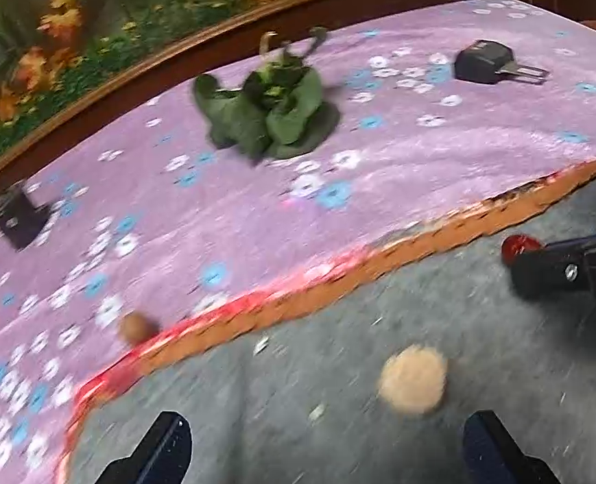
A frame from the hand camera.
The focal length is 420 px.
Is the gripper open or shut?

The gripper is open, with its two tips apart.

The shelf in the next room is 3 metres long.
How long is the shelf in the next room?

3 metres

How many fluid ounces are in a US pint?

There are 16 US fluid ounces in a US pint.

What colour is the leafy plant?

Green

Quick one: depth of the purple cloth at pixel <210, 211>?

about 31.3 centimeters

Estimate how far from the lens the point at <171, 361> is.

about 20.3 centimeters

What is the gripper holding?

Nothing

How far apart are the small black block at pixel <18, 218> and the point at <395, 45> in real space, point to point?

about 47.3 centimeters

